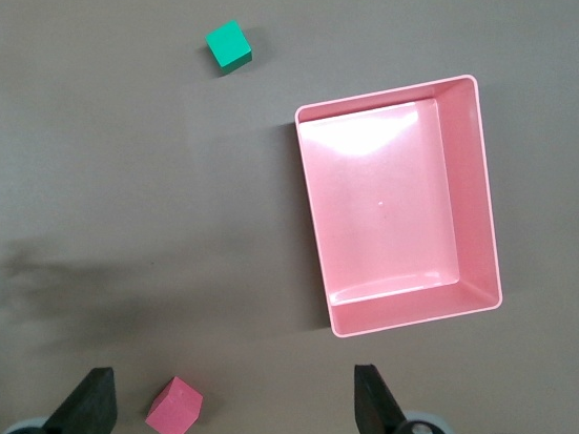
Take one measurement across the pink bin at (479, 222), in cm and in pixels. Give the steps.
Physical span ≈ 25.1 cm
Opposite edges: (313, 222), (489, 191)
Span in the image = sqrt((489 - 313)^2 + (222 - 191)^2) = 179 px
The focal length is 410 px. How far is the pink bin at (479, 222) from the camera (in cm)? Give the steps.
Distance = focal length * physical span / span in the image = 410 * 25.1 / 179 = 57.5 cm
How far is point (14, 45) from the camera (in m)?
0.61
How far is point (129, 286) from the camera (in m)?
0.66
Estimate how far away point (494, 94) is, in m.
0.62
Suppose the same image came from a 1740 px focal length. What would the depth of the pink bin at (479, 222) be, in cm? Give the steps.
Distance = focal length * physical span / span in the image = 1740 * 25.1 / 179 = 244.0 cm
